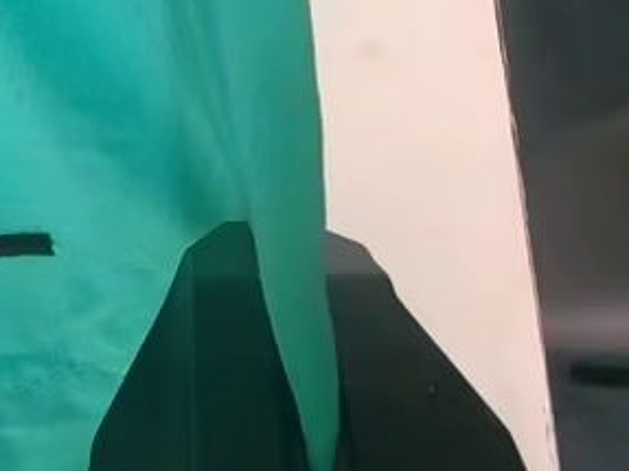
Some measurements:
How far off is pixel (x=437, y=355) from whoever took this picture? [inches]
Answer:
Looking through the camera, pixel (x=437, y=355) is about 2.8 inches away.
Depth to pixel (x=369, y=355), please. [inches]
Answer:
From the lens, pixel (x=369, y=355) is about 2.7 inches away.
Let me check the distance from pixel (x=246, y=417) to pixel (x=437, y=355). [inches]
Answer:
Pixel (x=246, y=417) and pixel (x=437, y=355) sit about 0.7 inches from each other.
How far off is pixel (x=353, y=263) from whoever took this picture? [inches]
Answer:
The camera sees pixel (x=353, y=263) at a depth of 3.0 inches.
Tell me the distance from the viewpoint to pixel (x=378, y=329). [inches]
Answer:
The camera is separated from pixel (x=378, y=329) by 2.8 inches.
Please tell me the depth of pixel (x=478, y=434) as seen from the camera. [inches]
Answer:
Along the camera's viewing axis, pixel (x=478, y=434) is 2.6 inches out.
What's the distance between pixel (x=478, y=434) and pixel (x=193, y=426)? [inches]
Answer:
The distance of pixel (x=478, y=434) from pixel (x=193, y=426) is about 0.8 inches.
